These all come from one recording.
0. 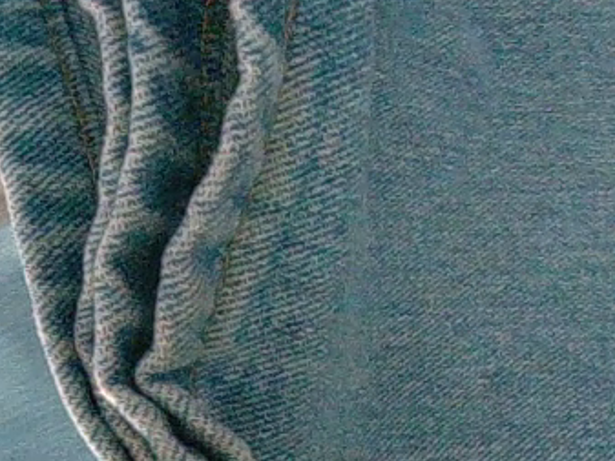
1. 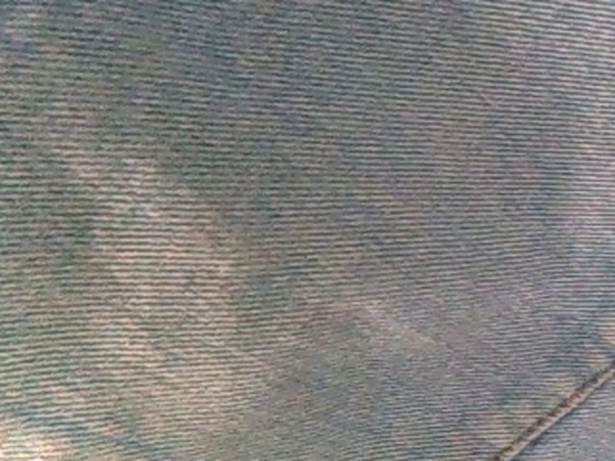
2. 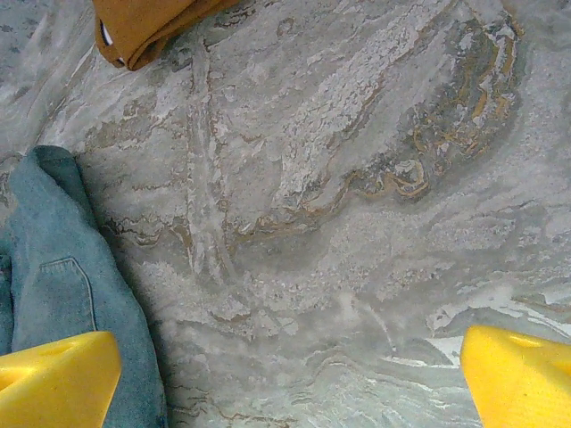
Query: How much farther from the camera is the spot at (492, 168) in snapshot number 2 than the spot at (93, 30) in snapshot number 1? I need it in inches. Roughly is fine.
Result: 1
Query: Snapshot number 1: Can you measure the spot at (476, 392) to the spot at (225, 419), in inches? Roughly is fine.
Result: 2
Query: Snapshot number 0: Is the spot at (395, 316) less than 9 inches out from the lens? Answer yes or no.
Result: Yes.
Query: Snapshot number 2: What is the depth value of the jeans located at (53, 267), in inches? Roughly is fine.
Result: 14
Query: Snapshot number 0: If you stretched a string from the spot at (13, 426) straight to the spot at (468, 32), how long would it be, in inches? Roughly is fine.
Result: 8
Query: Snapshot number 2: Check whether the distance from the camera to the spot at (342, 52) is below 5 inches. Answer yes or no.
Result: No.
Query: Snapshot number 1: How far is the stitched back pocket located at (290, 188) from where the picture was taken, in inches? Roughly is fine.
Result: 6
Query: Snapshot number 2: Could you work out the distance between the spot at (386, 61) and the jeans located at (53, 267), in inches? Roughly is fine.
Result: 14
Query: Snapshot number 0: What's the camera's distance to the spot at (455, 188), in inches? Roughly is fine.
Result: 7
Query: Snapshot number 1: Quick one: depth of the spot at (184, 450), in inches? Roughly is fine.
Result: 6
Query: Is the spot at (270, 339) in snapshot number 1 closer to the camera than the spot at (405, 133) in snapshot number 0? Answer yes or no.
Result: Yes.
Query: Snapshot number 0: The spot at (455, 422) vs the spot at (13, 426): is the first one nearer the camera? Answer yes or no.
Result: Yes.
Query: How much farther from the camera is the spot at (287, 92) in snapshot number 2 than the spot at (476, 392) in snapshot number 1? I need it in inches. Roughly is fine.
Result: 3
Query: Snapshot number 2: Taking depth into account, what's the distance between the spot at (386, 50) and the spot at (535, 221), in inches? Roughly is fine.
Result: 5
